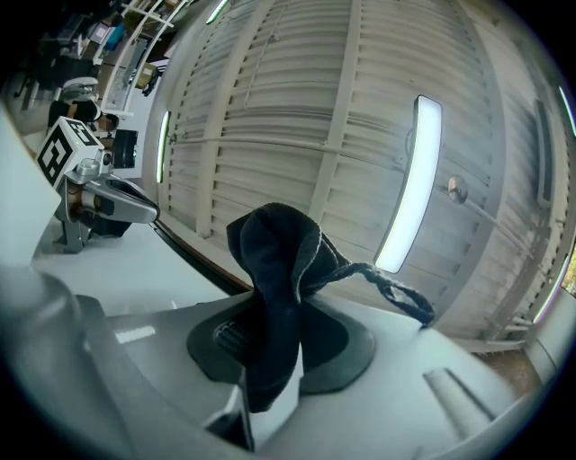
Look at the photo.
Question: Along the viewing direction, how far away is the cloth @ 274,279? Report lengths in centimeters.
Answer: It's 8.7 cm away.

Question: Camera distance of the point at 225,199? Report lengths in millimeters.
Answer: About 1598 mm.

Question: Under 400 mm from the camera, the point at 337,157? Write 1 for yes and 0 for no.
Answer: 0

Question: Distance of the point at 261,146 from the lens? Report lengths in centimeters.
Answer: Looks like 126.4 cm.

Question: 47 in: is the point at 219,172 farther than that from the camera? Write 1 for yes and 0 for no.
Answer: 1

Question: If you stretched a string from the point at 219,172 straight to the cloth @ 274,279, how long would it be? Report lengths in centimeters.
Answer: Approximately 182.8 cm.

